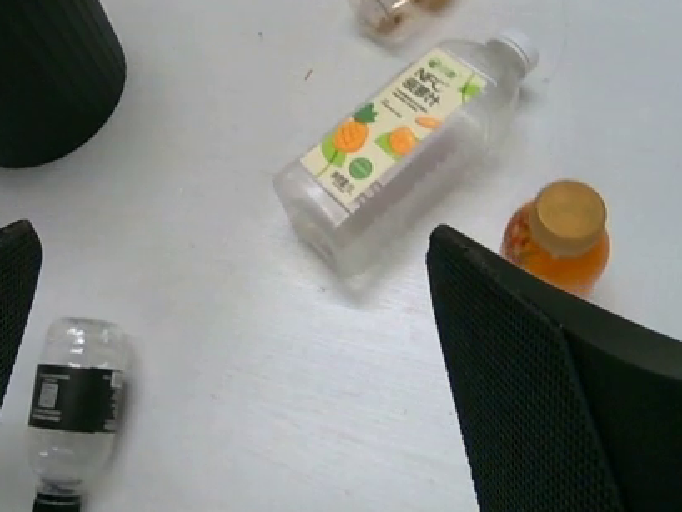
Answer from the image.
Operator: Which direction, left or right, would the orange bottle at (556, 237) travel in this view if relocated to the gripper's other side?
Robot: left
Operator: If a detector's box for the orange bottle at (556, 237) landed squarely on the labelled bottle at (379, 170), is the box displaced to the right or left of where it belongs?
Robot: left
